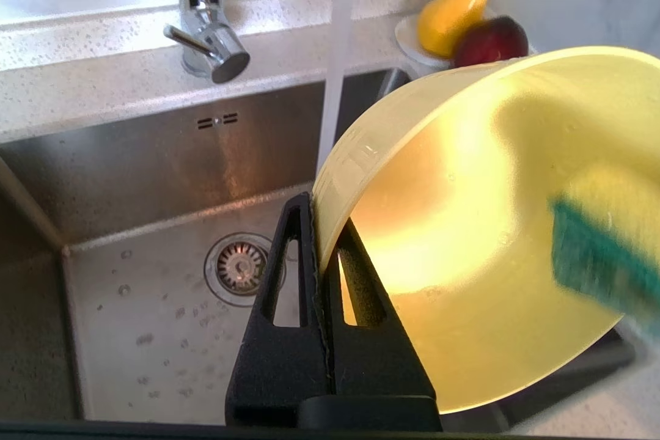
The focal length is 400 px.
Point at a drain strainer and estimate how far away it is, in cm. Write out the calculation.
Position in the image: (235, 263)
Edge pixels: (223, 300), (245, 233)
Apparent size = sqrt((245 - 223)**2 + (300 - 233)**2) = 71 px
Physical size ~ 10.1 cm
Distance = focal length * physical size / apparent size = 400 * 10.1 / 71 = 56.9 cm
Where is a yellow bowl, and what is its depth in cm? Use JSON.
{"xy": [450, 164], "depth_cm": 17.8}
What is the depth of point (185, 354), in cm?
48.8
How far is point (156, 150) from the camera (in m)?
0.46
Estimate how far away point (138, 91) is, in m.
0.42
